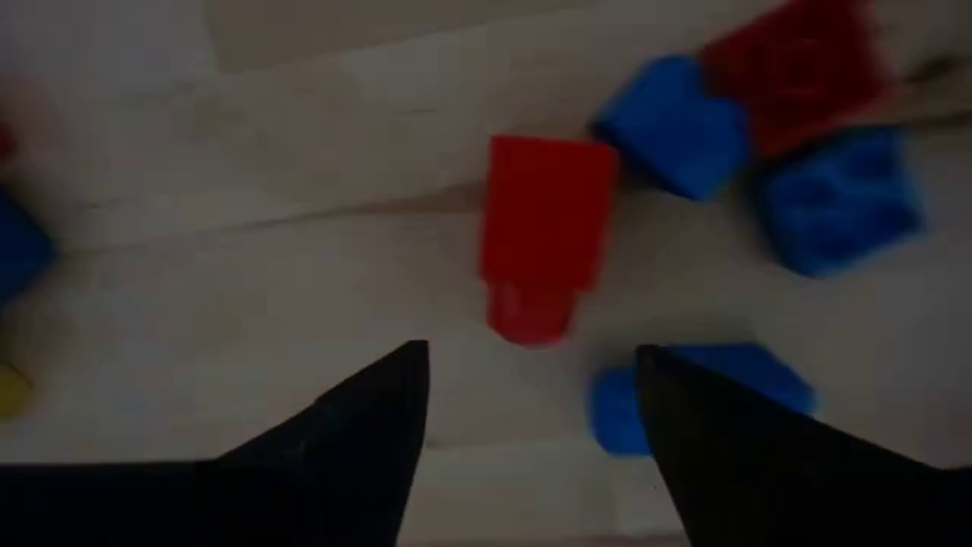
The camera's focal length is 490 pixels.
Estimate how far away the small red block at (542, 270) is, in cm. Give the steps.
Real size ≈ 5.5 cm
Edge pixels: (535, 345), (555, 141)
Apparent size = √((555 - 535)² + (345 - 141)²) = 205 px
Depth = focal length · real size / apparent size = 490 · 5.5 / 205 = 13.1 cm
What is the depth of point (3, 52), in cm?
15.3
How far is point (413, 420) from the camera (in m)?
0.091
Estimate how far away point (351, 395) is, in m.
0.077
